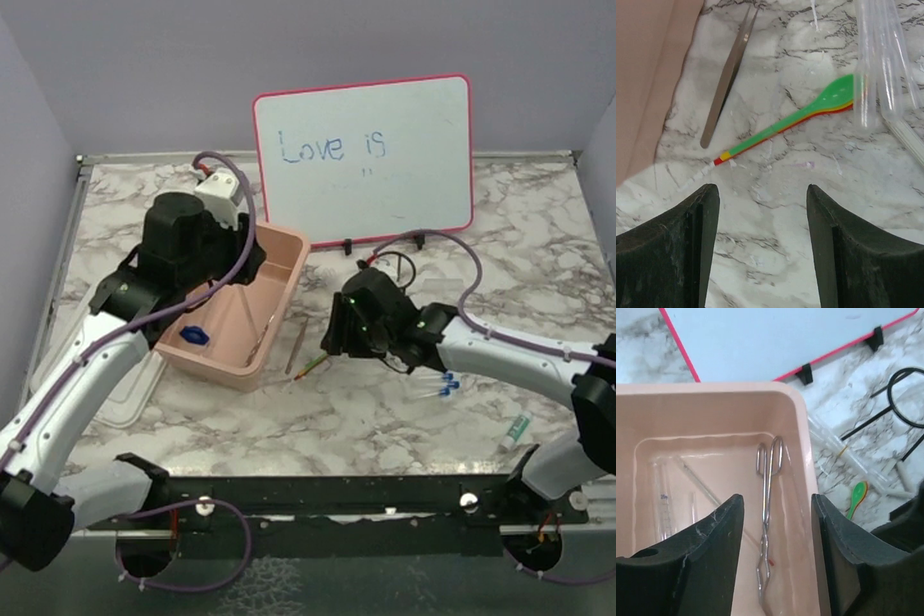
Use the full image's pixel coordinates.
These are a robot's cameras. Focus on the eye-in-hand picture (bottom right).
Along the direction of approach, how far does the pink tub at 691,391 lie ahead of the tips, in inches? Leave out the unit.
5.7
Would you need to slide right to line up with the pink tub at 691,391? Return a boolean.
false
